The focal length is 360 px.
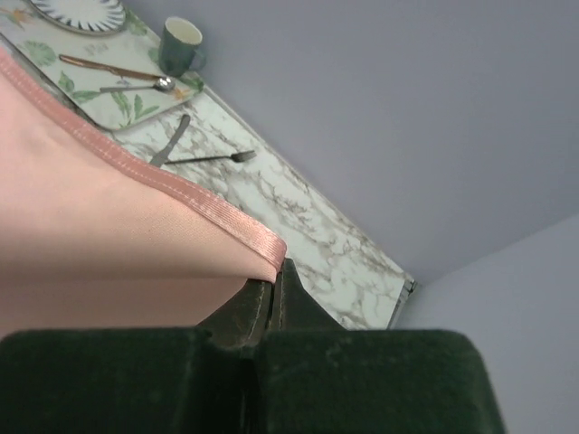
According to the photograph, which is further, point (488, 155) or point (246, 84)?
point (246, 84)

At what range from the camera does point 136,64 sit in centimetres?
82.9

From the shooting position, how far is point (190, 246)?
0.14 m

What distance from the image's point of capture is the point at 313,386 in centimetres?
3.1

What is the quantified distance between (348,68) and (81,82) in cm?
55.4

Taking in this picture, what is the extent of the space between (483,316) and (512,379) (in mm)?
160

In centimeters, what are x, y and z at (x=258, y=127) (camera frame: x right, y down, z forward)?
(-8.7, -23.4, 91.6)

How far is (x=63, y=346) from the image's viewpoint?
0.03m

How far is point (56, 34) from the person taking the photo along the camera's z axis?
0.76 meters

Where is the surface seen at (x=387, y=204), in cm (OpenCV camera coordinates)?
(22.9, -3.4, 85.3)

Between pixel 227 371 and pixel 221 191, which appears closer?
pixel 227 371

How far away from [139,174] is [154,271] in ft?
0.15

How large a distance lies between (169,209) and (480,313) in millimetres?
676

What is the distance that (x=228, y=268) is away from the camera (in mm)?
134

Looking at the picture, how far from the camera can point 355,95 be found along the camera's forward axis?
73.9 centimetres

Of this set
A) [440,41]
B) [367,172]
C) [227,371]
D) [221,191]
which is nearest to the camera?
[227,371]

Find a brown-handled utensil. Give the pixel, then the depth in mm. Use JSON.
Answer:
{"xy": [99, 65], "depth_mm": 777}

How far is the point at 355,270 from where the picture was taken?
0.85 m
